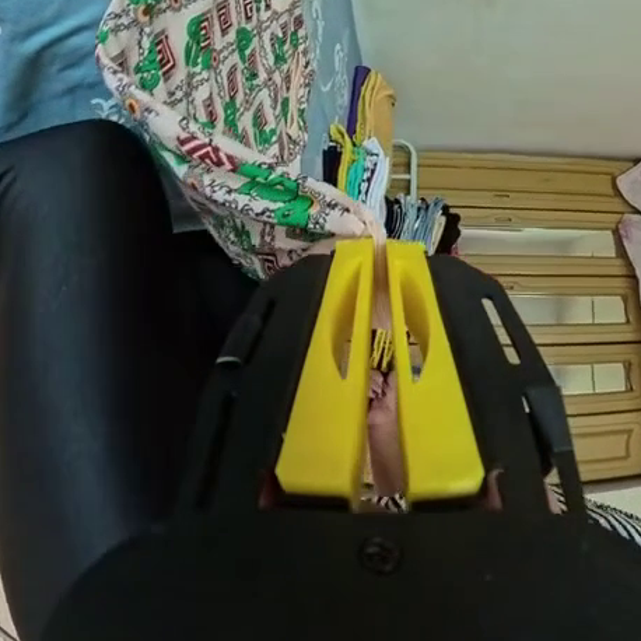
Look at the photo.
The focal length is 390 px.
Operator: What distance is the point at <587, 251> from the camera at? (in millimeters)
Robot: About 2173 mm.
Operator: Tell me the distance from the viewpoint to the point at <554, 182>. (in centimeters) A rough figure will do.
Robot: About 224 cm.
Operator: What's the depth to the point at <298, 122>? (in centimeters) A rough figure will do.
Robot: Depth: 86 cm.
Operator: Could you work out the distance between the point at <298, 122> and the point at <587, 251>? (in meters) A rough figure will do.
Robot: My estimate is 2.25 m.
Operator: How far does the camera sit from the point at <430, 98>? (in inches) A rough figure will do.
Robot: Its depth is about 77 in.
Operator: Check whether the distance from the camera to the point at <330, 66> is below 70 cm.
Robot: No
